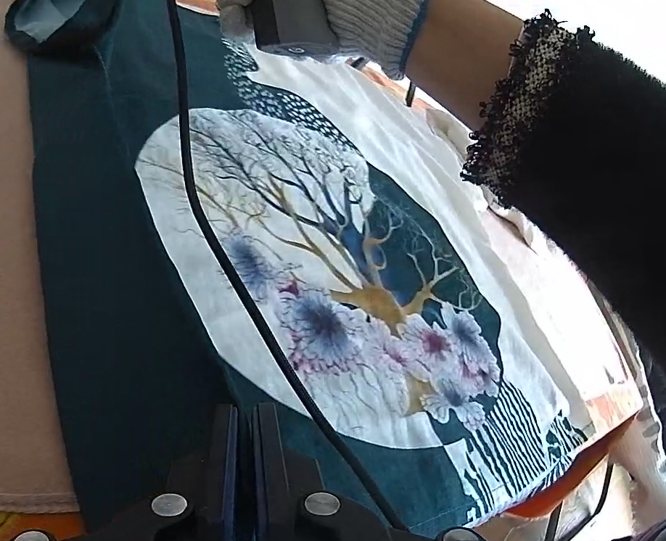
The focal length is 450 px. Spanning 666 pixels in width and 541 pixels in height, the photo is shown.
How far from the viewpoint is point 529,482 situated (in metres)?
0.270

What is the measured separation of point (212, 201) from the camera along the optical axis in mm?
242

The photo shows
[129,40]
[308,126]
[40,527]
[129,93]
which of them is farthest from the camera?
[308,126]

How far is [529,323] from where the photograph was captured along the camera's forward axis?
0.405m

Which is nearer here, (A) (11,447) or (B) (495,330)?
(A) (11,447)

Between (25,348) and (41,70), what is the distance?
20.5 centimetres

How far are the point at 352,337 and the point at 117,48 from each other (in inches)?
11.03

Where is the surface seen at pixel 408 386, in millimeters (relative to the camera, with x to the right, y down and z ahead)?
(44, 64, 244)

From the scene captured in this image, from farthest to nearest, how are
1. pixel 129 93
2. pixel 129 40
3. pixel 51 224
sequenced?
pixel 129 40, pixel 129 93, pixel 51 224

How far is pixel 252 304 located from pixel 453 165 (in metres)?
0.402

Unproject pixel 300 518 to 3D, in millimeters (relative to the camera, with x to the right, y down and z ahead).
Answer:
(-4, 44, 71)

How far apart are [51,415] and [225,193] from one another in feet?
0.533

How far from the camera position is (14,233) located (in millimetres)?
157

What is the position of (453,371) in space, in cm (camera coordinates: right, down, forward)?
(8.1, 6.5, 28.3)

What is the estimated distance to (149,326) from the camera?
0.536 ft

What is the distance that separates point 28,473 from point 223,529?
0.299ft

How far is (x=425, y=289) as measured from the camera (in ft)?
1.056

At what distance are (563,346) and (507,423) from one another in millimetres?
231

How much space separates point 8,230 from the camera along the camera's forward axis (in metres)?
0.155

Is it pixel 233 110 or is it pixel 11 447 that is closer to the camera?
pixel 11 447

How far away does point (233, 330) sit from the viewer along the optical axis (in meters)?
0.195

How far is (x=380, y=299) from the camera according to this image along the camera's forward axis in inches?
10.82
